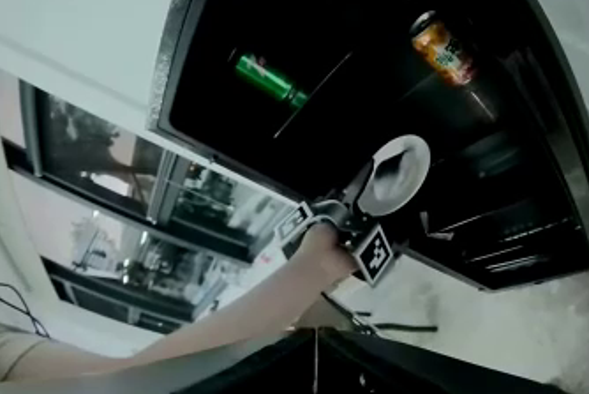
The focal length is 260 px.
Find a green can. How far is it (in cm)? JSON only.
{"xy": [277, 85], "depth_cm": 39.9}
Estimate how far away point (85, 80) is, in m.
0.582
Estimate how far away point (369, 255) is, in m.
0.281
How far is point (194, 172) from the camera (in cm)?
129.8
